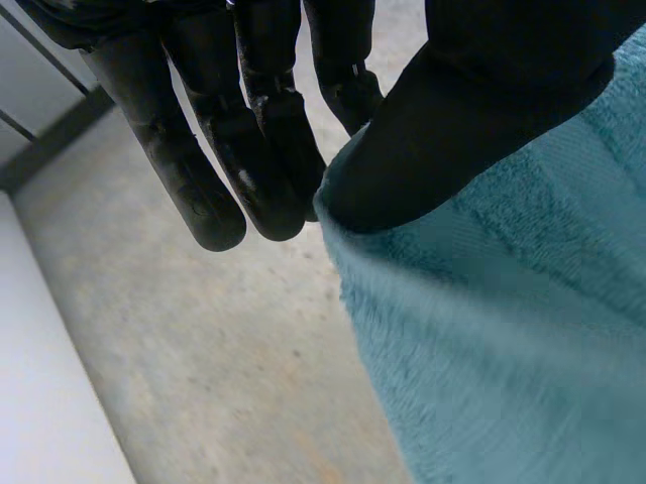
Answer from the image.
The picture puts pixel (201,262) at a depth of 29 inches.
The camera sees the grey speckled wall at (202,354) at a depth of 25 inches.
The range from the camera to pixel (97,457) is 22 inches.
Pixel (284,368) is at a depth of 23 inches.
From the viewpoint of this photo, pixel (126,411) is 25 inches away.
